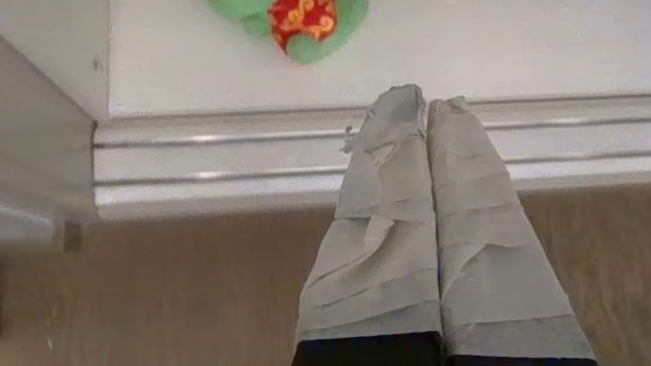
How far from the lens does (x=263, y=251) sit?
31.96 inches

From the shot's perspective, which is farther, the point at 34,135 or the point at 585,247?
the point at 585,247

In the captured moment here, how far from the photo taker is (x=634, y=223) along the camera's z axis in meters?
0.85

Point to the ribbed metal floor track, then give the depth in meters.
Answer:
[621, 143], 0.797 meters

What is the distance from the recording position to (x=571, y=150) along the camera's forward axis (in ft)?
2.59

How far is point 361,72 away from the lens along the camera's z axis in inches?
30.71

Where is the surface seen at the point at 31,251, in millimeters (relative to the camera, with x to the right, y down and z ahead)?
(-315, 71, 746)

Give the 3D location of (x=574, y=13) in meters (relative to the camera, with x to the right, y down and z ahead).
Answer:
(0.302, -0.207, 0.810)

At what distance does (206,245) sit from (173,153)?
12.0cm

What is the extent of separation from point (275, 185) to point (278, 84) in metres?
0.12

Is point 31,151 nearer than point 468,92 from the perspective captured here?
Yes

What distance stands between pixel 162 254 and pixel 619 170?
544 mm

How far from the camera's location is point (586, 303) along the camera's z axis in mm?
832

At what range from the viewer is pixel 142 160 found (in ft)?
2.48

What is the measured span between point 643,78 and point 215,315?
580mm

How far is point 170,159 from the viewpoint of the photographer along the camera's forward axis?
2.479 feet

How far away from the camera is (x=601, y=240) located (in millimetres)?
847
